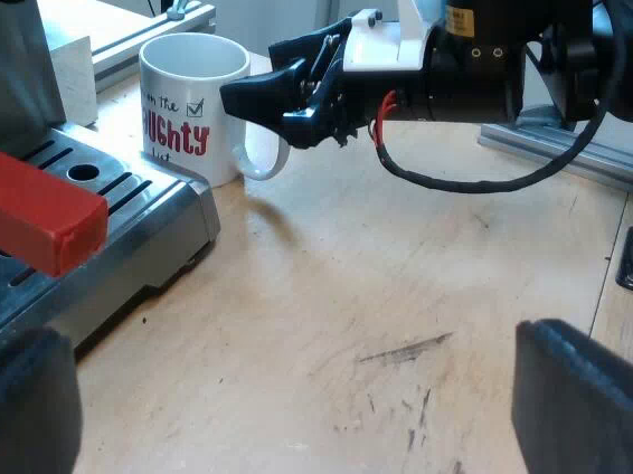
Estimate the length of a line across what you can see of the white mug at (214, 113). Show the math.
Actual span ≈ 11.8 cm
Edges: (211, 35), (218, 186)
Span in the image = √((218 − 211)² + (186 − 35)²) = 151 px
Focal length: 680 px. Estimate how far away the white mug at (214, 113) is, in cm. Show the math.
Depth = focal length × actual span / span in the image = 680 × 11.8 / 151 = 53.1 cm
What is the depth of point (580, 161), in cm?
59.2
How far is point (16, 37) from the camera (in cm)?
42.3
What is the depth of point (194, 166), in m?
0.51
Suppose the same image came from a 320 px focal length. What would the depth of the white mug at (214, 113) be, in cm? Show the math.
Depth = focal length × actual span / span in the image = 320 × 11.8 / 151 = 25.0 cm
